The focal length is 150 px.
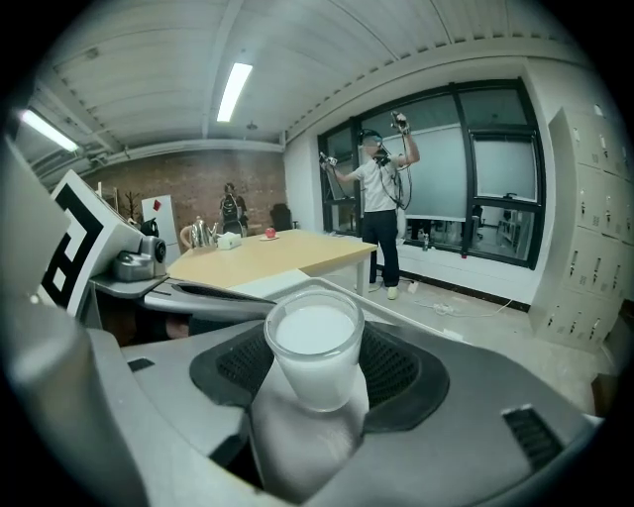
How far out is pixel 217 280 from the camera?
43.1 centimetres

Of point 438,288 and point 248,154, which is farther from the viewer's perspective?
point 248,154

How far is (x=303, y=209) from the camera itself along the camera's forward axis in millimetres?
3306

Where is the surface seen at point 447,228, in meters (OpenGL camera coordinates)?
(1.685, 0.280, -1.575)

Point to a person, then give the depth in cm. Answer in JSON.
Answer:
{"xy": [381, 198], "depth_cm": 130.0}

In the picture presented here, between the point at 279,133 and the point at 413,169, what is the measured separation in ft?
9.93

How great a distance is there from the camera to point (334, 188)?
295.8 cm

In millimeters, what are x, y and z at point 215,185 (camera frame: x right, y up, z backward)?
(-2163, 1368, -2691)

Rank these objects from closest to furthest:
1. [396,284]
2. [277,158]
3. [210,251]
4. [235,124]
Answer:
[210,251] → [396,284] → [235,124] → [277,158]

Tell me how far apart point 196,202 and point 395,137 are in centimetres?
377.5

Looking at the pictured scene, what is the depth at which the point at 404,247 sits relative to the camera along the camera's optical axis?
189.5 centimetres

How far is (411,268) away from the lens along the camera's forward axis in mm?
1723

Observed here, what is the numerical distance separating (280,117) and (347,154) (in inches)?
60.49

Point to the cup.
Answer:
[315,349]

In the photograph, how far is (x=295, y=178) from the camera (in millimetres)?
3276

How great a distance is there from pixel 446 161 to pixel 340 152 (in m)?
1.88

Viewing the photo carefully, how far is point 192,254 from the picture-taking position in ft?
2.59

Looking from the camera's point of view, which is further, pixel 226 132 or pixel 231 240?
pixel 226 132

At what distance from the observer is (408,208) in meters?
1.93
